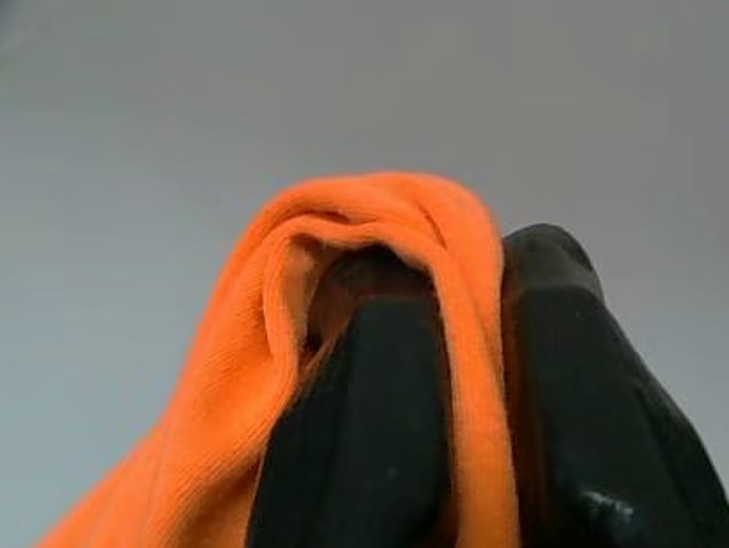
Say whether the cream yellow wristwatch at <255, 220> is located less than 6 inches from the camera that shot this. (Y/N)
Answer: No cream yellow wristwatch in view, so I can't say.
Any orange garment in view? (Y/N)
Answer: Y
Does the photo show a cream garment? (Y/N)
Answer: N
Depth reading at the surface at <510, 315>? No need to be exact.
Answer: 3 inches
